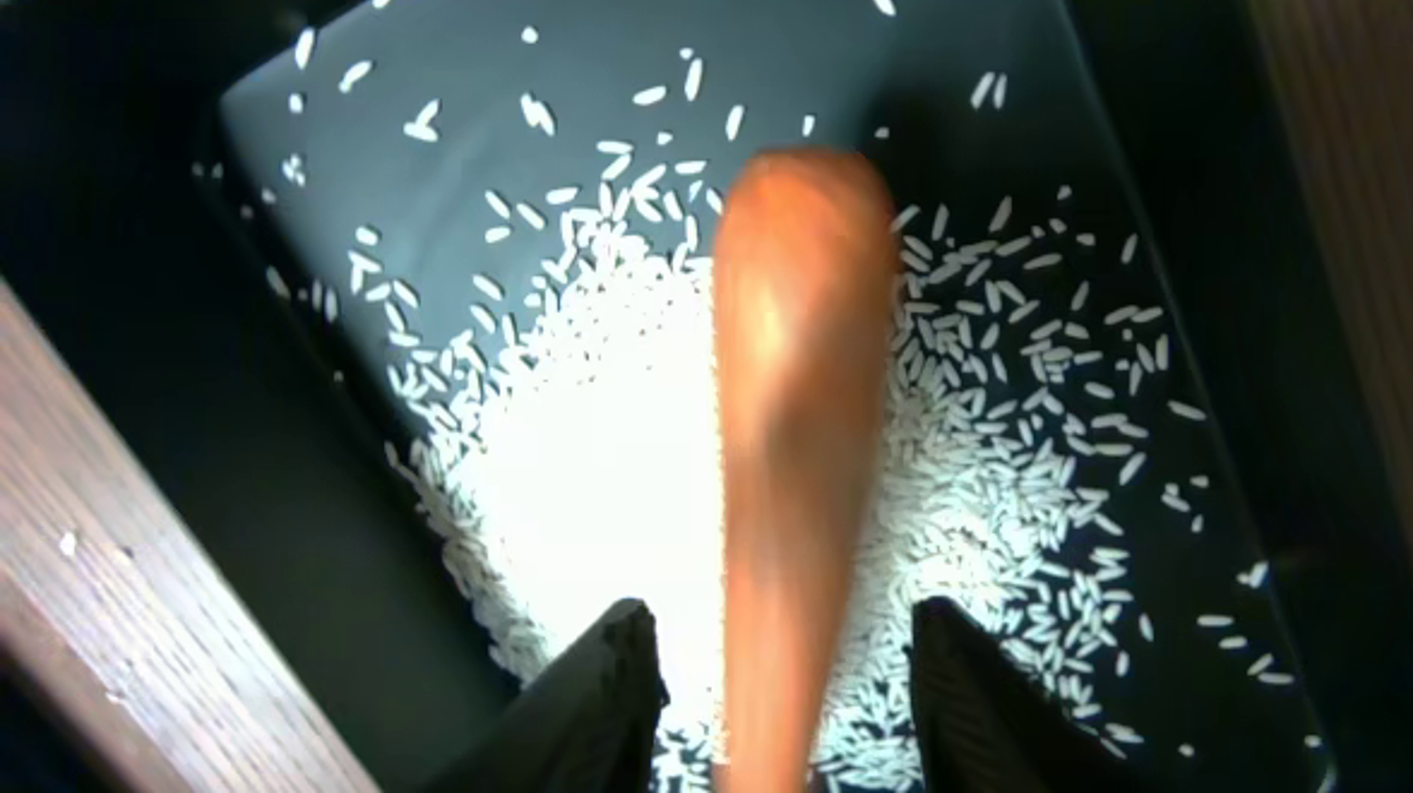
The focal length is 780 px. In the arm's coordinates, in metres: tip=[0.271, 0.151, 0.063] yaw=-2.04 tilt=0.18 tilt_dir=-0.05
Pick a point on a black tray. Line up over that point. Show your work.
Black tray: pixel (169, 8)
Spot straight below the gripper: (796, 430)
Offset right in the picture ~ -0.109 m
Offset up in the picture ~ 0.079 m
Picture right, in the arm's axes = (cos(yaw), sin(yaw)) = (cos(-2.04), sin(-2.04)) = (-0.452, -0.892)
Picture up, in the arm's axes = (-sin(yaw), cos(yaw)) = (0.892, -0.452)
Move = offset right * picture right + offset up * picture up = -0.109 * (-0.452, -0.892) + 0.079 * (0.892, -0.452) = (0.120, 0.062) m
Target = tip + move = (0.271, 0.151) + (0.120, 0.062) = (0.391, 0.213) m
Length of the move = sqrt(0.120**2 + 0.062**2) = 0.135 m
Lined up to begin with (within 0.02 m)? 0.135 >= 0.02, so no
